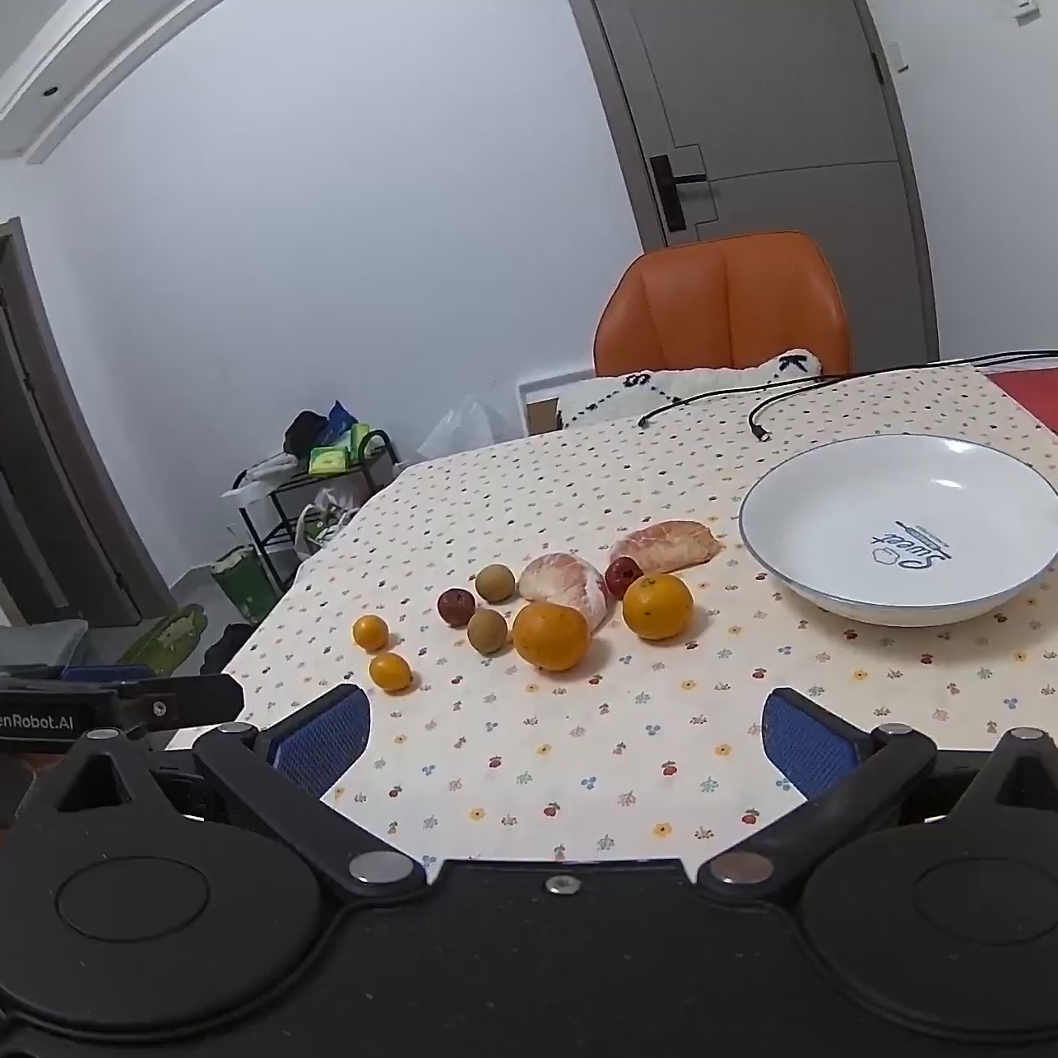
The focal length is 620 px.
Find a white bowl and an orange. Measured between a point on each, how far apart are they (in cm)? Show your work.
White bowl: pixel (885, 529), depth ≈ 36.8 cm
Orange: pixel (552, 637), depth ≈ 33.4 cm
Difference in the image plane ≈ 22.7 cm
Depth difference = 36.8 - 33.4 = 3.4 cm
Distance = √(difference in the image plane² + depth difference²) = √(22.7² + 3.4²) = 23.0 cm
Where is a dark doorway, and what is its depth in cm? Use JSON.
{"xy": [40, 499], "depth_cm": 225.8}
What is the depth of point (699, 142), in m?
1.491
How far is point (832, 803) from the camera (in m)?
0.068
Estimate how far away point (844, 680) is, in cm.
27.9
